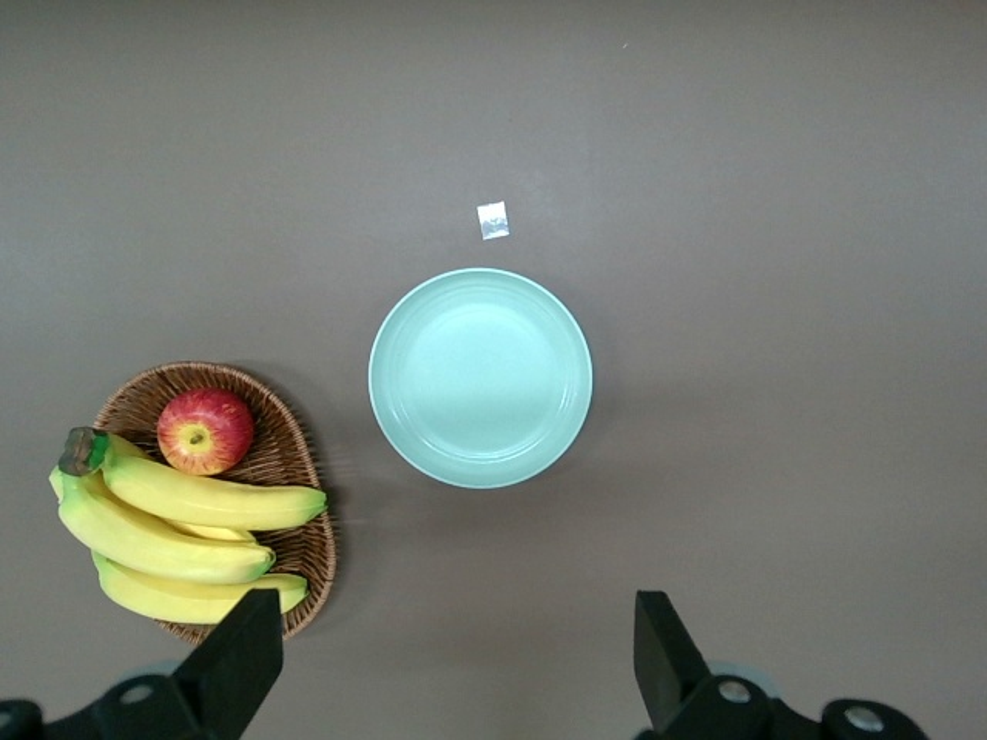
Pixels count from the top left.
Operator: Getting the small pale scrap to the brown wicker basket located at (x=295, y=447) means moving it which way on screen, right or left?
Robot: left
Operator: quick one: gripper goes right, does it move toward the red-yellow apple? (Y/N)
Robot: N
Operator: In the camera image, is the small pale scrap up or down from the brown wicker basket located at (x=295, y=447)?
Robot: up
